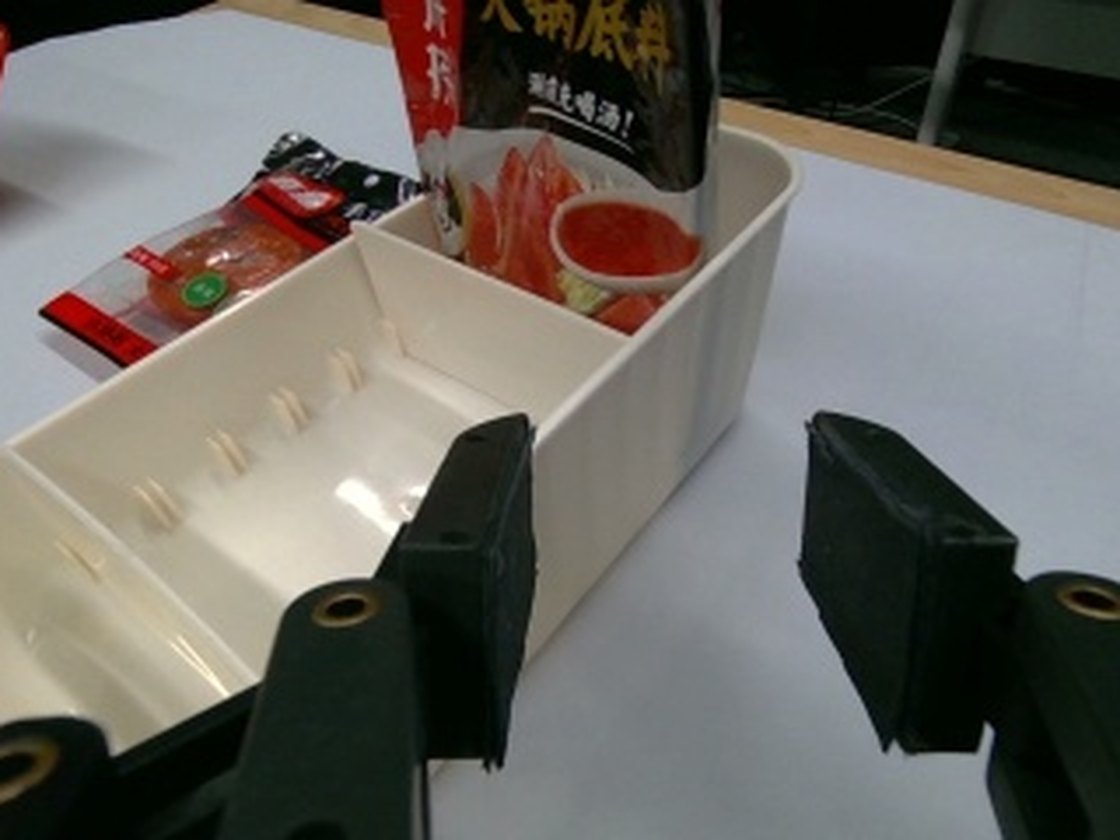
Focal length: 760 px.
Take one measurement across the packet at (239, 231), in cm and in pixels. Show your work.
True span ≈ 15.0 cm
Edges: (73, 334), (354, 162)
Apparent span = √((354 − 73)² + (334 − 162)²) = 329 px
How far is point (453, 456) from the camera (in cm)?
9.2
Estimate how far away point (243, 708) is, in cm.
6.7
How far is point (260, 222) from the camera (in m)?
0.335
